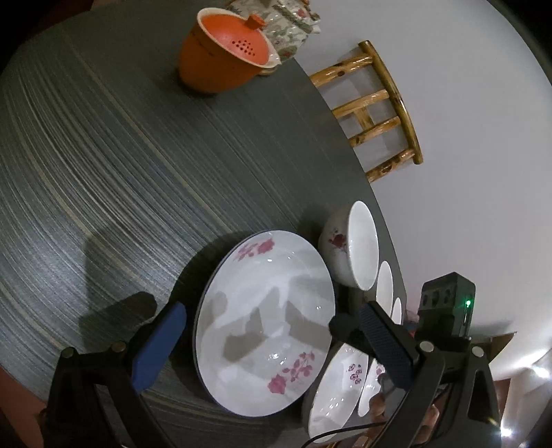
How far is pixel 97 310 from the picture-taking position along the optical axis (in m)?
0.097

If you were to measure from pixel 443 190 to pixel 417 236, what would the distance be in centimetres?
26.0

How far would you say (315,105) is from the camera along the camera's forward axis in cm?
35.2

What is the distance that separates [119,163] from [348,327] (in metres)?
0.206

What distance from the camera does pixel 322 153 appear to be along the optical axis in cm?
33.3

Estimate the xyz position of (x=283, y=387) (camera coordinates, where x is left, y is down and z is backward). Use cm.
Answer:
(-1.1, 15.3, -17.7)

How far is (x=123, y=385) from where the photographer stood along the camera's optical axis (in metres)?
0.043

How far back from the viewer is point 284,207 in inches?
9.57

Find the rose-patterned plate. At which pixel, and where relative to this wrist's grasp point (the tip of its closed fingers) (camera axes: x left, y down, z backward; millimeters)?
(264,324), offset (7, 49, -61)

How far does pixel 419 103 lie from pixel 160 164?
68.8 centimetres

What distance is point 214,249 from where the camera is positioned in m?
0.172

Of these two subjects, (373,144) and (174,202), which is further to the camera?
(373,144)

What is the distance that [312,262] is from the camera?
0.729ft

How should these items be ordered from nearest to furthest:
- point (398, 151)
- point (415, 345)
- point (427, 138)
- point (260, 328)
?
1. point (415, 345)
2. point (260, 328)
3. point (427, 138)
4. point (398, 151)

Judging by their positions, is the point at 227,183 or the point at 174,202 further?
the point at 227,183

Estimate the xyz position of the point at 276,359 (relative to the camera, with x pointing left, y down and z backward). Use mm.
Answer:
(-5, 127, -196)

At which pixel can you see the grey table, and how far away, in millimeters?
(121,172), 119 millimeters

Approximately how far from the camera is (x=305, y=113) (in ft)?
1.034

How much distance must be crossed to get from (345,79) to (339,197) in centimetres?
44.5
